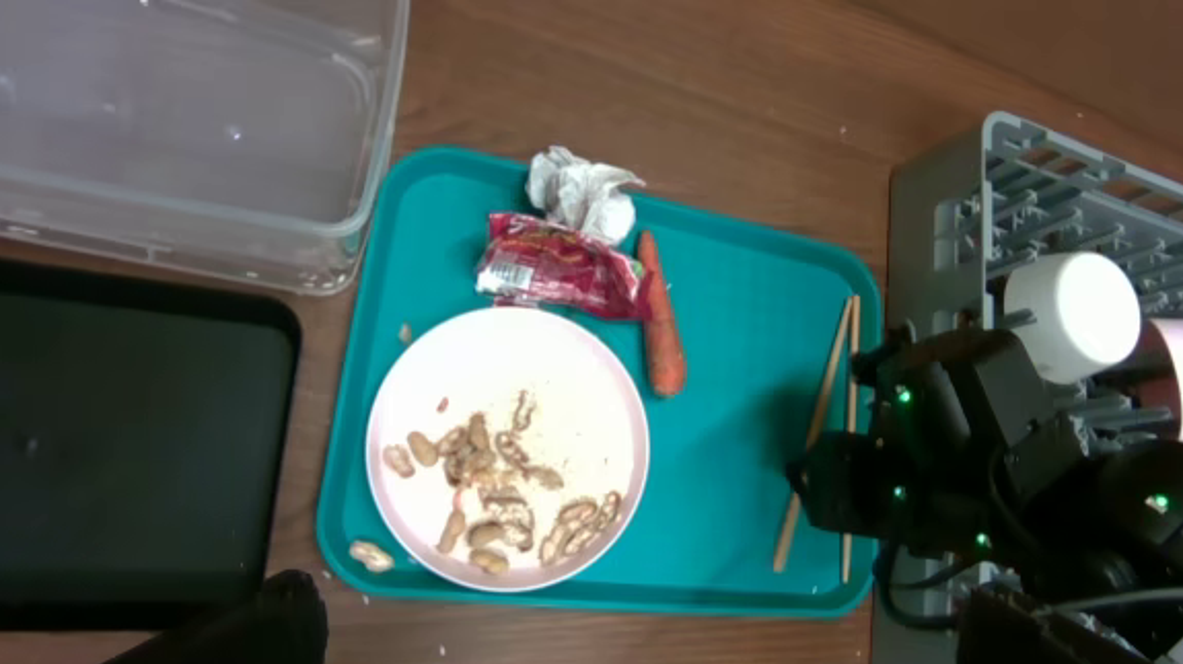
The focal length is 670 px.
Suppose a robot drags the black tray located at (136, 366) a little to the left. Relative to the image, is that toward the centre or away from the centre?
Away from the centre.
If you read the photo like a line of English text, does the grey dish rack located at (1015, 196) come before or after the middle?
After.
